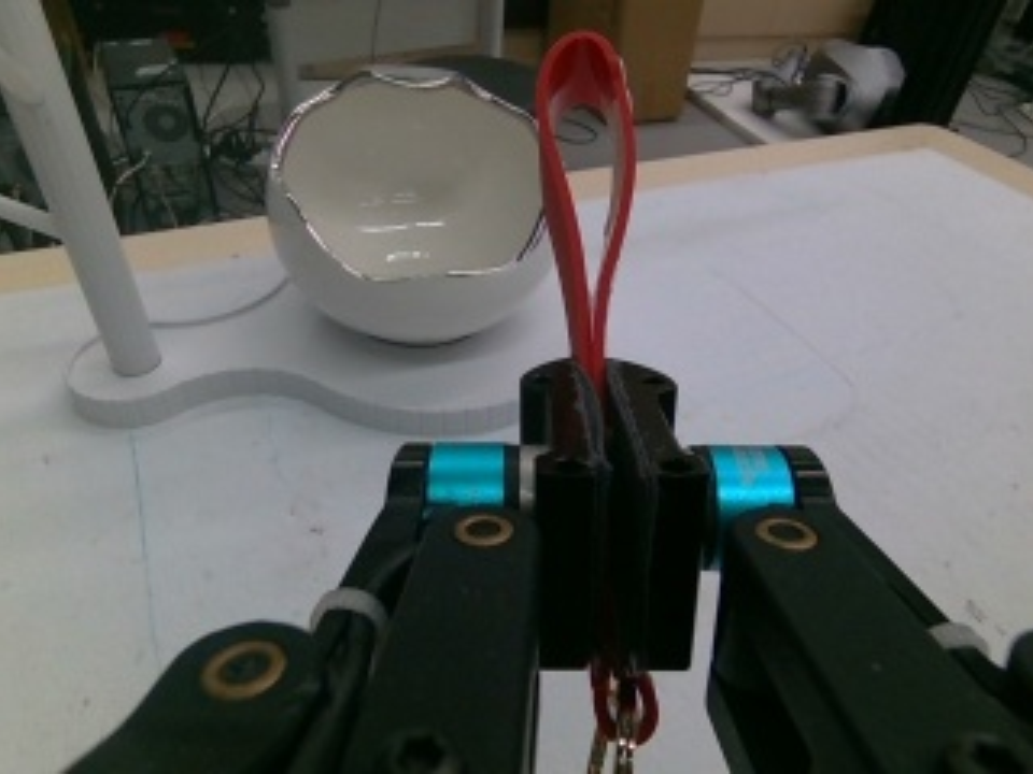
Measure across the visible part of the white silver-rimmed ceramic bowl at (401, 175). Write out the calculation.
True size: about 12.7 cm
Opposite edges: (390, 71), (421, 343)
Size in the image = sqrt((421 - 390)^2 + (343 - 71)^2) = 274 px
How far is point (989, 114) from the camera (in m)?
2.726
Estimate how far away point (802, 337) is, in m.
0.392
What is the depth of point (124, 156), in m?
1.508
